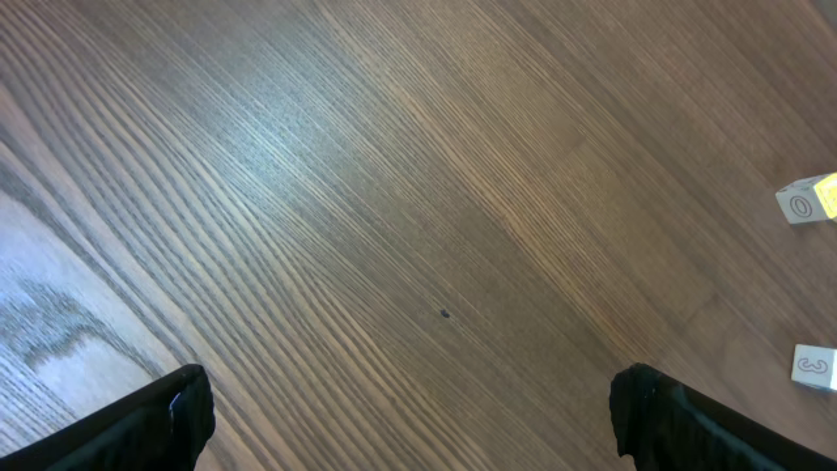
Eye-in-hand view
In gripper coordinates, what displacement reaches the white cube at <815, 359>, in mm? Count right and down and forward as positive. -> 313, 161, 186
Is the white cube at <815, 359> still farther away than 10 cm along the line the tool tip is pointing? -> yes
